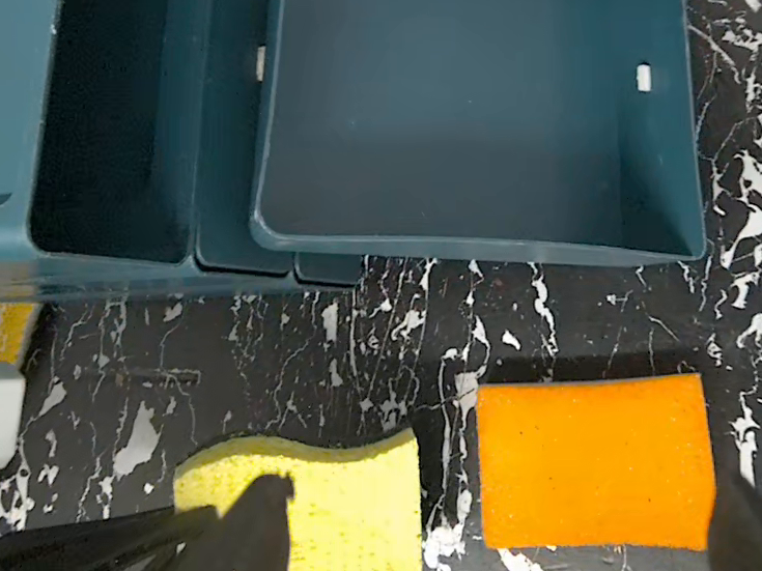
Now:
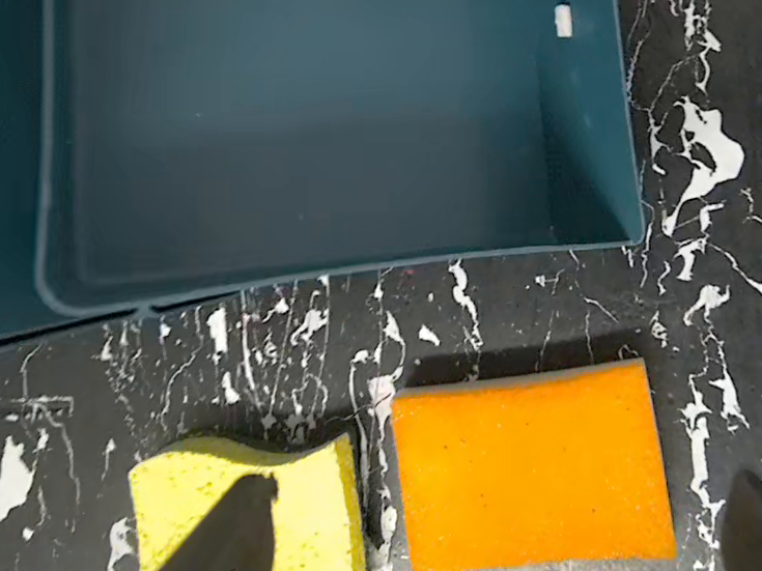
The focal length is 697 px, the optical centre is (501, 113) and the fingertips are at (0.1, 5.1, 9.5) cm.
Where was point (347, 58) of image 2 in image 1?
[469, 92]
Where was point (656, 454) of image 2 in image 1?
[707, 457]
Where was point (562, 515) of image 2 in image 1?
[621, 502]
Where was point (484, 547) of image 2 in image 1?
[550, 526]
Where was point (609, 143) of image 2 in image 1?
[677, 177]
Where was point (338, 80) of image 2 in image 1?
[461, 108]
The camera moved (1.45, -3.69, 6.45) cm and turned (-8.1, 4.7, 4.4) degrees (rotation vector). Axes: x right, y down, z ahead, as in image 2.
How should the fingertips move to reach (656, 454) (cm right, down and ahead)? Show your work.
Same point in image 1: (707, 457)
Lens distortion: small
Without the rotation = (707, 457) rotated by (8.1, -4.7, -4.4) degrees = (657, 323)
Parallax in y = 323 - 454 = -131 px
Pixels from centre = 323 - 113 = 210 px
Depth = (focal length · move down - pixels from centre · move ahead) / parallax = (697 · (-3.69) - 210 · 6.45) / (-131) = (-2571.93 - 1354.5) / (-131) = -3926.43 / (-131) = 30.0 cm
Right of the camera ≈ 6.7 cm
Down from the camera ≈ 13.6 cm
From the fingertips = (right, down, depth) - fingertips = (6.7, 13.6, 30.0) - (0.1, 5.1, 9.5) = (6.6, 8.5, 20.5) cm
Would the fingertips close on that exact spot? no
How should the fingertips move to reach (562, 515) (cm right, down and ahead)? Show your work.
Same point in image 1: (621, 502)
Lens distortion: small
Without the rotation = (621, 502) rotated by (8.1, -4.7, -4.4) degrees = (581, 371)
Parallax in y = 371 - 515 = -144 px
Pixels from centre = 371 - 113 = 258 px
Depth = (focal length · move down - pixels from centre · move ahead) / parallax = (697 · (-3.69) - 258 · 6.45) / (-144) = (-2571.93 - 1664.1) / (-144) = -4236.03 / (-144) = 29.4 cm
Right of the camera ≈ 2.6 cm
Down from the camera ≈ 15.8 cm
From the fingertips = (right, down, depth) - fingertips = (2.6, 15.8, 29.4) - (0.1, 5.1, 9.5) = (2.5, 10.7, 19.9) cm
Would the fingertips close on that exact spot? no
